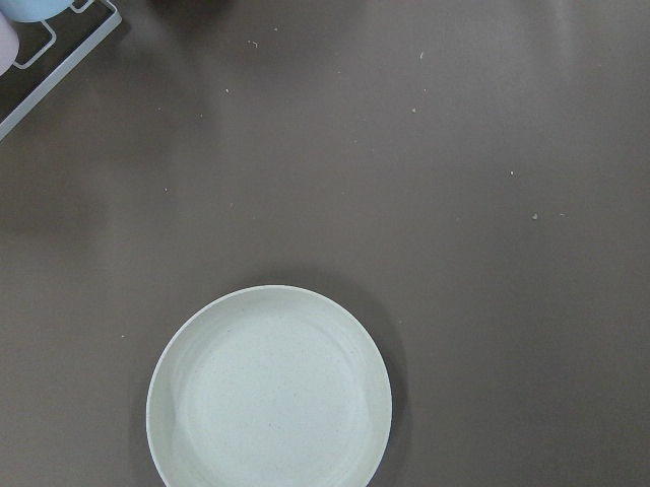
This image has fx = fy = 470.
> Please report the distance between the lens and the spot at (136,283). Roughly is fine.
It's roughly 42 cm from the lens.
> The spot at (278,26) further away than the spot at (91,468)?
yes
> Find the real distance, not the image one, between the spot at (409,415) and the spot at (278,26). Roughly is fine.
Straight line: 39 cm.
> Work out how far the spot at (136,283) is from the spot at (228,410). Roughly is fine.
Around 14 cm, point to point.
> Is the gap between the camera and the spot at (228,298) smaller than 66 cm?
yes
